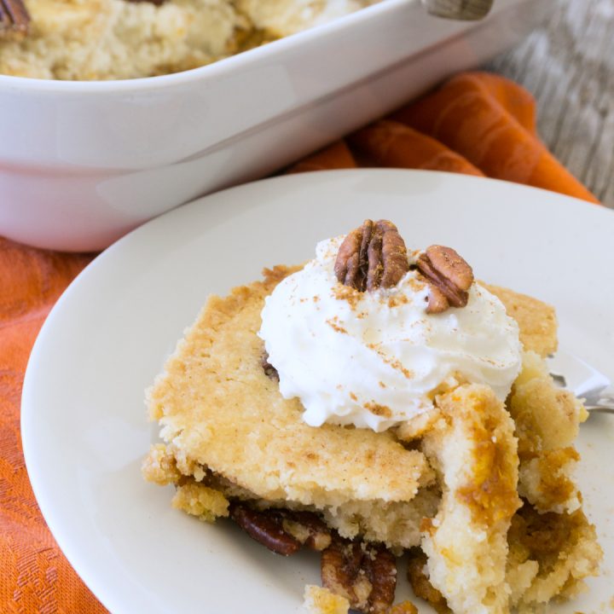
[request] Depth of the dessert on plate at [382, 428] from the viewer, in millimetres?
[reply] 305
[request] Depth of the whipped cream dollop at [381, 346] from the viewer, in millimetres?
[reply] 304
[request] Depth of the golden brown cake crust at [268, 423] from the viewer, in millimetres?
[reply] 308
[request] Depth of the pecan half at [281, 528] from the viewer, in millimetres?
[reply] 304
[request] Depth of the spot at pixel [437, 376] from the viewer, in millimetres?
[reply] 301
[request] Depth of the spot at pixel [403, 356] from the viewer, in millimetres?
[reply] 303
